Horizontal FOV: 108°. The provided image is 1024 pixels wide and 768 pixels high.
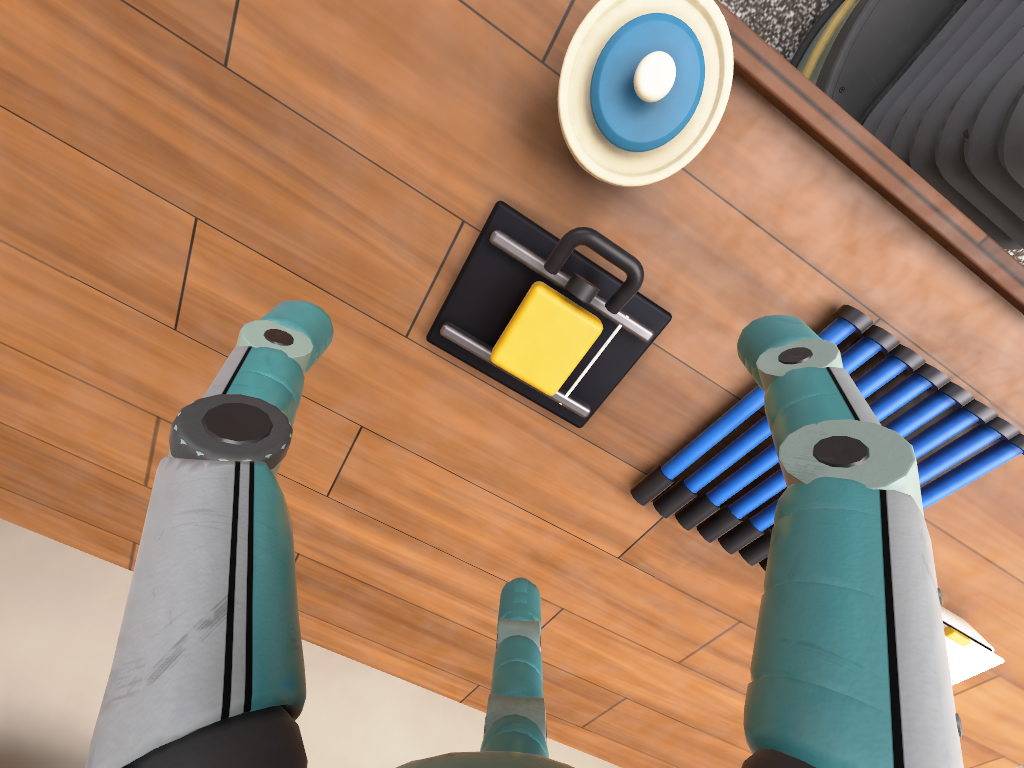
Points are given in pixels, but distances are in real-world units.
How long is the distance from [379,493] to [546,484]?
0.657 feet

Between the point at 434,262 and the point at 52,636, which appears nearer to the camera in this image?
the point at 434,262

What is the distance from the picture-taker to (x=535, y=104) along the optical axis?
0.273 meters

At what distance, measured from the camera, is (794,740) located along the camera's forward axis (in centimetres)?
3.9

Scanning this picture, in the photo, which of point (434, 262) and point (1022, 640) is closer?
point (434, 262)

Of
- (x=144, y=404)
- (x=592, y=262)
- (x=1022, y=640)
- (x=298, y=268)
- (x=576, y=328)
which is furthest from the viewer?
(x=1022, y=640)

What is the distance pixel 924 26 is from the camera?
0.583m

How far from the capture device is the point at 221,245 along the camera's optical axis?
1.090 ft

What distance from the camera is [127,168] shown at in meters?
0.311

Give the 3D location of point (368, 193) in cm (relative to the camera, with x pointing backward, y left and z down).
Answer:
(-30.6, 11.9, -15.7)

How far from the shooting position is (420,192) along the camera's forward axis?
0.303 metres

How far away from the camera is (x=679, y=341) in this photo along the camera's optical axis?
0.340m

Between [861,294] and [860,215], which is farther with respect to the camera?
[861,294]

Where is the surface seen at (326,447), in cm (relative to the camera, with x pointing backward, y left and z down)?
(-42.0, 21.1, 7.2)

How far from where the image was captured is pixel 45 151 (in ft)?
1.015

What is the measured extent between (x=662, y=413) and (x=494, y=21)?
34.4 centimetres

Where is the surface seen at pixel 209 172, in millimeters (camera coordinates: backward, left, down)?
(-307, 251, -176)

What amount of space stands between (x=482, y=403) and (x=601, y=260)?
178mm

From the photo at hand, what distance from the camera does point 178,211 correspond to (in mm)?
322

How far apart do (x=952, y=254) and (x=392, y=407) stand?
1.644 feet

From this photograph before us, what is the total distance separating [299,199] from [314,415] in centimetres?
21.3

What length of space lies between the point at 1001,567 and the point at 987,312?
33.6 cm

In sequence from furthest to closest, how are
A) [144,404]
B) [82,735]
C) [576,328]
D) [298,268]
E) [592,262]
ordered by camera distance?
1. [82,735]
2. [144,404]
3. [298,268]
4. [592,262]
5. [576,328]
